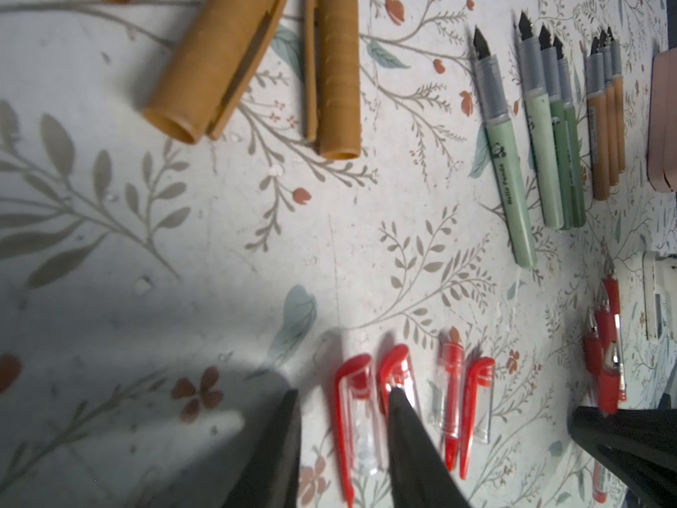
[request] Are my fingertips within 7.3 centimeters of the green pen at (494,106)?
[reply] no
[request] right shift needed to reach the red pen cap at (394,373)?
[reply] yes
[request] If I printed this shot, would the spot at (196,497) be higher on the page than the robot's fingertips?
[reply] No.
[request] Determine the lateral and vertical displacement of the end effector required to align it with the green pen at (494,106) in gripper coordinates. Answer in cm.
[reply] It's 7.5 centimeters right and 6.7 centimeters up in the gripper's frame.
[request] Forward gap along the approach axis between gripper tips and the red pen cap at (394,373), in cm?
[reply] 1.8 centimeters or so.
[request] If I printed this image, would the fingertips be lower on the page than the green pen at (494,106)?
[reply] Yes.
